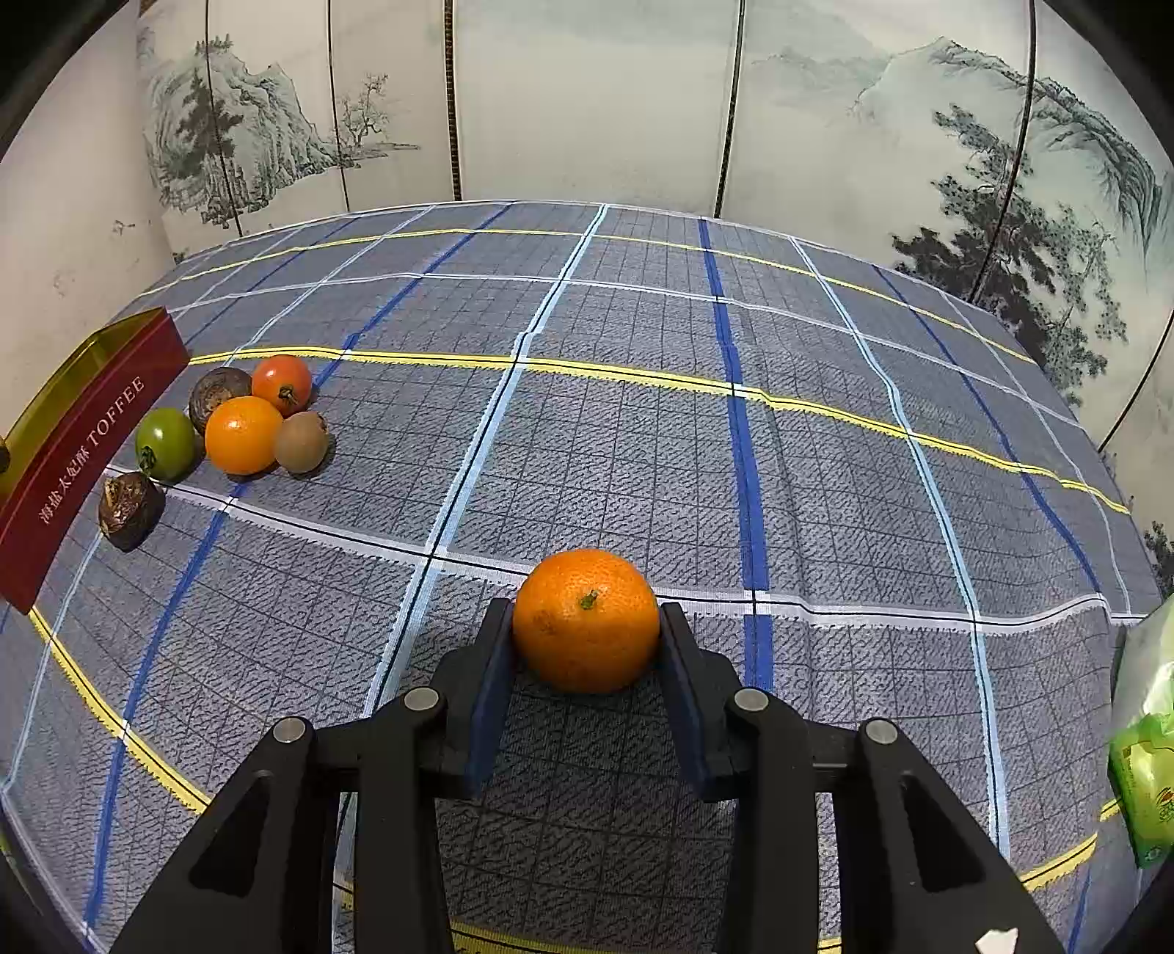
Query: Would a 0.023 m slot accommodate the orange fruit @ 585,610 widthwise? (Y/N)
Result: N
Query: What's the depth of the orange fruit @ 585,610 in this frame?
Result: About 0.101 m
